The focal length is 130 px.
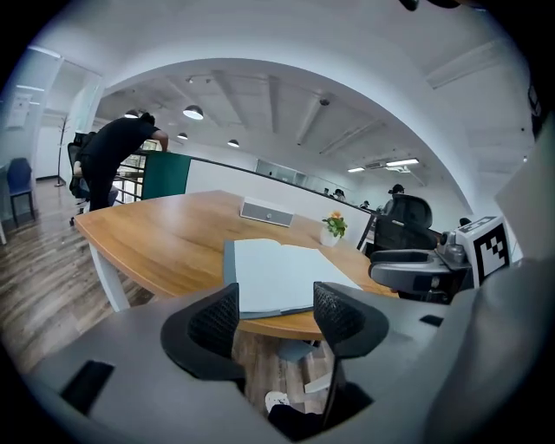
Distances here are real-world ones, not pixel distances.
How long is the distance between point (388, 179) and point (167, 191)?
6317 mm

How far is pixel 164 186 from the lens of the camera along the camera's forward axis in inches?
42.92

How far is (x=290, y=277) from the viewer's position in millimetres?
259

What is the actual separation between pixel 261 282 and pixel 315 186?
584.4cm

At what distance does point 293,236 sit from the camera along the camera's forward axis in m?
0.55

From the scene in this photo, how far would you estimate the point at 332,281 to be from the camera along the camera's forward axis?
287 mm

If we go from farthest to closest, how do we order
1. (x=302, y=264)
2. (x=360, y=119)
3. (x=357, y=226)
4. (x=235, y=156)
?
(x=235, y=156) > (x=360, y=119) > (x=357, y=226) > (x=302, y=264)

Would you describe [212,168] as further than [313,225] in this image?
Yes

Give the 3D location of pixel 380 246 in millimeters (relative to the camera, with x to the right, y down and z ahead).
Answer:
(778, 195, 842)

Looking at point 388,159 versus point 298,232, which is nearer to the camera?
point 298,232

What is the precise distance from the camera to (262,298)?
0.615 ft

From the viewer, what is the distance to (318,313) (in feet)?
0.27

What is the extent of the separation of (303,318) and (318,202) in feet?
3.46

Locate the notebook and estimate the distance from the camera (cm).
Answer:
(277, 273), 26.1 cm

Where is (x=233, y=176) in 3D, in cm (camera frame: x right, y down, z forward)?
(-38.2, -38.7, 106.9)

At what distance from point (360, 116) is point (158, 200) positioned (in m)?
4.53

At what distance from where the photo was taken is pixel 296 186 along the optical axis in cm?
109.7

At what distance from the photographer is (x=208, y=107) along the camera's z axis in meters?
3.54
